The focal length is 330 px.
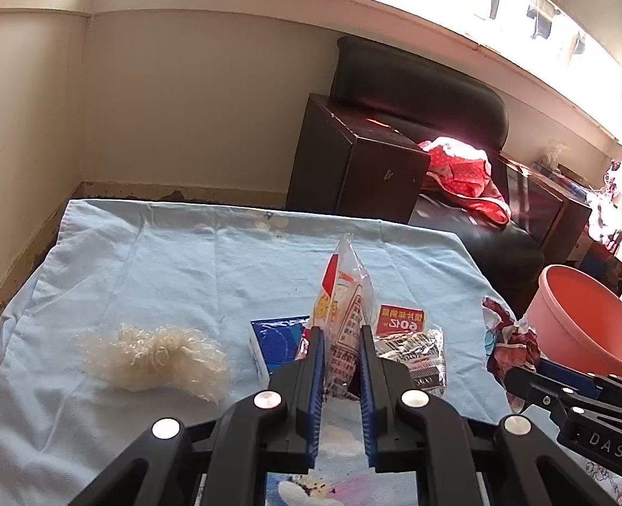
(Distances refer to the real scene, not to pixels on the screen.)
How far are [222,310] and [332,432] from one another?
0.449 feet

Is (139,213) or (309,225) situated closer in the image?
(139,213)

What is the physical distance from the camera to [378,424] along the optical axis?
2.67 inches

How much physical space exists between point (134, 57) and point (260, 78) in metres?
0.521

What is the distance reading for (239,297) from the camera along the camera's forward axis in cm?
29.3

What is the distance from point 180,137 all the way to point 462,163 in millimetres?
1080

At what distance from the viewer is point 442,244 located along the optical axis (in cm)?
44.5

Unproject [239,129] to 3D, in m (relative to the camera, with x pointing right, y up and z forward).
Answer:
(-0.295, 0.497, 1.266)

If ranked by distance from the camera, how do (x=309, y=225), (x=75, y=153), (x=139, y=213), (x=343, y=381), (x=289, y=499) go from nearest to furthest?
(x=343, y=381), (x=289, y=499), (x=139, y=213), (x=309, y=225), (x=75, y=153)

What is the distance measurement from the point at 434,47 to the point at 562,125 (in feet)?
3.499

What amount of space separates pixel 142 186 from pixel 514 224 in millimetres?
1499

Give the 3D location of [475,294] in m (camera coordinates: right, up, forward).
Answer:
(0.197, -0.050, 0.364)

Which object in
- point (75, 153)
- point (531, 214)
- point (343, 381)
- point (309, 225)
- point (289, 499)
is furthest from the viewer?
point (75, 153)

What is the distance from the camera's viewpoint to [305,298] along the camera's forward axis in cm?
31.1

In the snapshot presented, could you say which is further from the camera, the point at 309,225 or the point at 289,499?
the point at 309,225

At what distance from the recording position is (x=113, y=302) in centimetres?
25.0

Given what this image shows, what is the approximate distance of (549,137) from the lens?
1531 mm

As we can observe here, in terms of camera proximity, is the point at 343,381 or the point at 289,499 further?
the point at 289,499

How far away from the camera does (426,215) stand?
84.8 centimetres

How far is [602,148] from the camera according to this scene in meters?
1.588

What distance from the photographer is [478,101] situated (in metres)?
1.157

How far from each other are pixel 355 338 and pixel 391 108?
1.173 meters

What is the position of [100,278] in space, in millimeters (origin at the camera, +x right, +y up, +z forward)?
(-198, -24, 267)
